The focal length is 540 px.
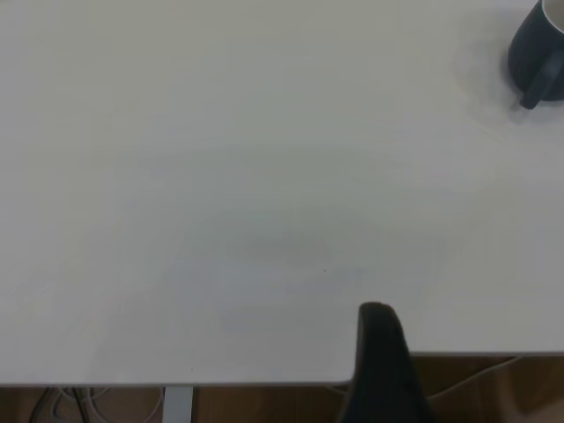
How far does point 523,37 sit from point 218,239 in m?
0.351

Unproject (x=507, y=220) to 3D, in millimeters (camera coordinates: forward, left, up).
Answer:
(518, -209, -3)

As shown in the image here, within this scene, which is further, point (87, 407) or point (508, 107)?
point (87, 407)

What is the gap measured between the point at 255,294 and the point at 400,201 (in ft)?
0.551

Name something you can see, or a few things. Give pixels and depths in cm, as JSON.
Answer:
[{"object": "grey cup", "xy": [536, 57], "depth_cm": 51.2}]

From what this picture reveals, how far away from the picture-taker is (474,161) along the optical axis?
54.4 centimetres

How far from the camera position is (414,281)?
0.493m

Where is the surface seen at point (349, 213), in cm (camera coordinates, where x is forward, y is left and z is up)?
(51.9, -5.9, 0.4)

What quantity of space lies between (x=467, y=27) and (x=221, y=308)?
0.416m

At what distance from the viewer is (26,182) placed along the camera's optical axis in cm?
52.9

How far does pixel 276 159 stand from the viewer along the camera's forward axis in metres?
0.543

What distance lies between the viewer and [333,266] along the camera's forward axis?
0.497m

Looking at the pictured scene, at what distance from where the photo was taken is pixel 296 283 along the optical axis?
1.610 feet

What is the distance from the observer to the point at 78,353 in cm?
46.3

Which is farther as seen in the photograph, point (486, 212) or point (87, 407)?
point (87, 407)

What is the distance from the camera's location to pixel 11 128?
554mm

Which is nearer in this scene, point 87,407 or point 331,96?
point 331,96

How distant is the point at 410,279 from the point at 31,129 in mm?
404
